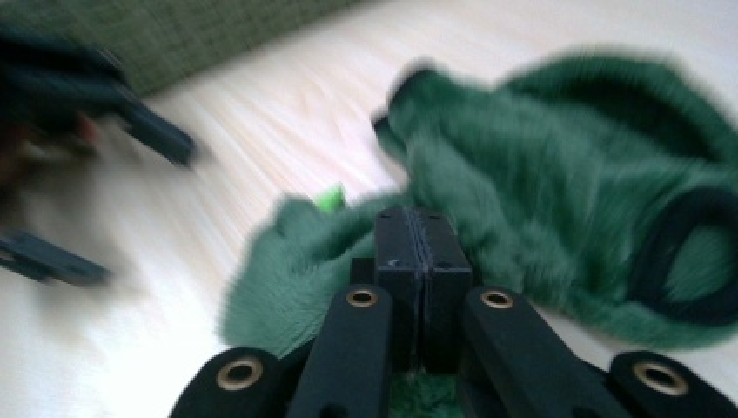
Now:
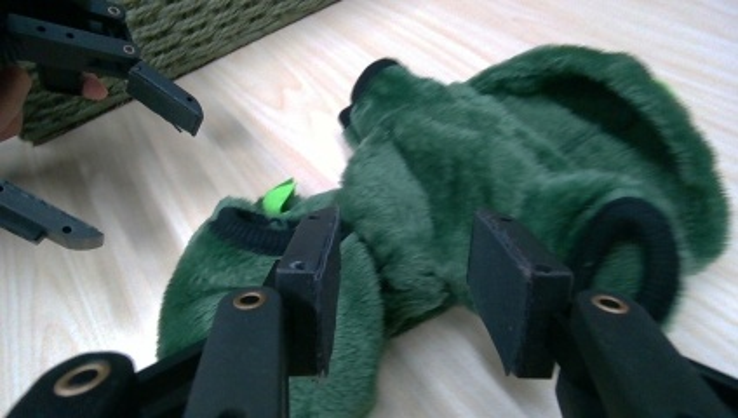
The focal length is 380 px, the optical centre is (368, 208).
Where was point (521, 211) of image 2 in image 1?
[595, 204]
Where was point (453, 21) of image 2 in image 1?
[468, 30]
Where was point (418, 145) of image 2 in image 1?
[478, 146]
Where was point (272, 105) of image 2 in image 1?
[297, 111]
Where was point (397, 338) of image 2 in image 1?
hidden
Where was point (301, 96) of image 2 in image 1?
[327, 102]
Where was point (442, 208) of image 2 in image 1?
[510, 204]
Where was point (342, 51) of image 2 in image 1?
[361, 58]
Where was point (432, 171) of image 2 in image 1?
[496, 169]
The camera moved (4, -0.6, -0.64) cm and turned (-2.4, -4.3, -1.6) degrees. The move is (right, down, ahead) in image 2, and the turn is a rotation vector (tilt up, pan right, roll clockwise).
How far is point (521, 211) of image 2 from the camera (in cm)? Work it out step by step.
Same point in image 1: (595, 204)
Lens distortion: small
With the camera's turn undone = (595, 204) rotated by (2.4, 4.3, 1.6) degrees = (636, 195)
Shift in x = 636 − 521 = 115 px
Pixels from centre = 636 − 368 = 268 px
Depth = (focal length × move right − pixels from centre × move ahead) ÷ shift = (380 × 4 − 268 × (-0.64)) ÷ 115 = (1520 − (-171.52)) ÷ 115 = 1691.52 ÷ 115 = 14.7 cm
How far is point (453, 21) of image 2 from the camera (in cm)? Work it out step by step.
Same point in image 1: (468, 30)
Lens distortion: small
With the camera's turn undone = (468, 30) rotated by (2.4, 4.3, 1.6) degrees = (507, 9)
Shift in x = 507 − 453 = 54 px
Pixels from centre = 507 − 368 = 139 px
Depth = (focal length × move right − pixels from centre × move ahead) ÷ shift = (380 × 4 − 139 × (-0.64)) ÷ 54 = (1520 − (-88.96)) ÷ 54 = 1608.96 ÷ 54 = 29.8 cm
